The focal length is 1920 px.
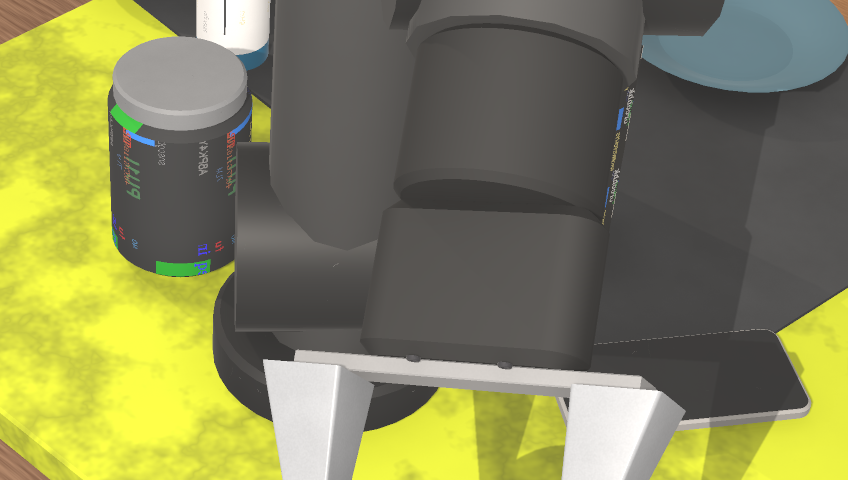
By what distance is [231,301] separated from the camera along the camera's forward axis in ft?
3.76

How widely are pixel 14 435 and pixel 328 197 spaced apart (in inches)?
9.66

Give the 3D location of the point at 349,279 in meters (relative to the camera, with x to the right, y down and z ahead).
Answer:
(-0.041, 0.022, 1.063)

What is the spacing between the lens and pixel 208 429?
1114 mm

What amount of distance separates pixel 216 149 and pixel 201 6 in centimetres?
23.8

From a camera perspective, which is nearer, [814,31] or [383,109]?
[383,109]

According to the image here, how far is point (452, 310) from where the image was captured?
655 mm

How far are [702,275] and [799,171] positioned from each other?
0.14 metres

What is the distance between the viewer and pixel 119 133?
115.1 centimetres

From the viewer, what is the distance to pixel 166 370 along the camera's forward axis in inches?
45.19

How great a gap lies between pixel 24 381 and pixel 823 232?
53.6 centimetres

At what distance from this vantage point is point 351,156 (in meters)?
1.01

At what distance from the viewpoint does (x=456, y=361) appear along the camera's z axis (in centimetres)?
65.5

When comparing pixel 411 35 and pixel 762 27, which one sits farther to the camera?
pixel 762 27

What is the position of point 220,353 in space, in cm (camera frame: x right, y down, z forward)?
(-11.9, 6.7, 112.8)

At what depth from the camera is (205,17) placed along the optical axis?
1.36 m

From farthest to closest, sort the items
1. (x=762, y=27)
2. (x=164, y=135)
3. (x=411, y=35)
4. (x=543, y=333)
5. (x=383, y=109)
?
(x=762, y=27), (x=164, y=135), (x=383, y=109), (x=411, y=35), (x=543, y=333)
